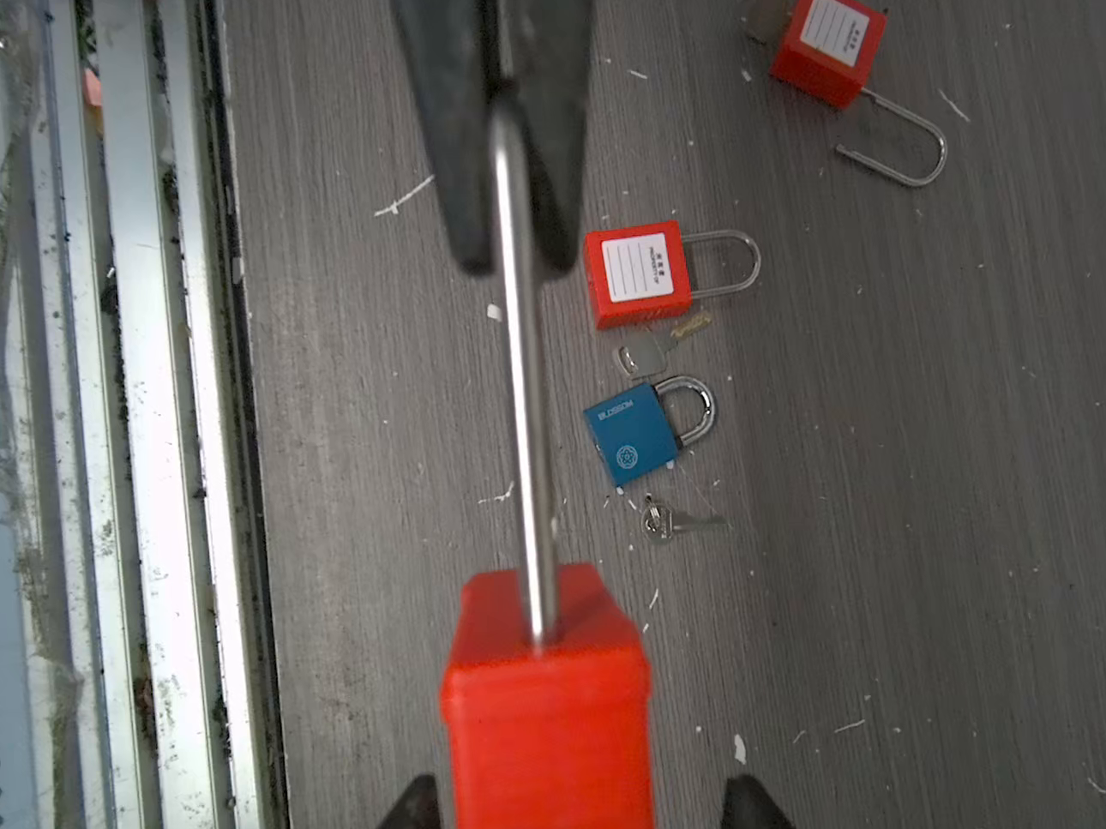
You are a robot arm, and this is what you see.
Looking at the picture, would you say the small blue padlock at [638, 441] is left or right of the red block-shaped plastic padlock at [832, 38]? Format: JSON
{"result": "left"}
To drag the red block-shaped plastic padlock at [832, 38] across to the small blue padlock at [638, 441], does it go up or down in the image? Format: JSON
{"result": "down"}
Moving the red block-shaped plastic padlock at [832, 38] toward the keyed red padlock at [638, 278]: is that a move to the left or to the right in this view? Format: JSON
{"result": "left"}
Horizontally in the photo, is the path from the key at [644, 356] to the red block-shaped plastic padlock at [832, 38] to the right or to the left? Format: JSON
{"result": "right"}
